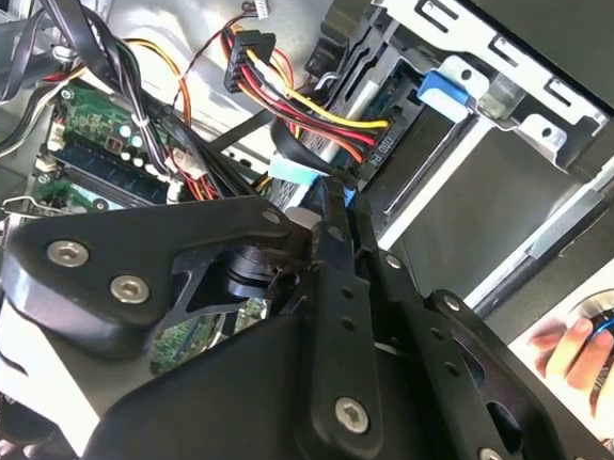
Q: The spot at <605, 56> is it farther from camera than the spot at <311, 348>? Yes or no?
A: yes
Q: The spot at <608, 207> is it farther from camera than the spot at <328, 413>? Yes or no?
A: yes
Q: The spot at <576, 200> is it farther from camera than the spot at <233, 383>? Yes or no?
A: yes
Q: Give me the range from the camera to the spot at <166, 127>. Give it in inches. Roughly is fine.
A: 10 in
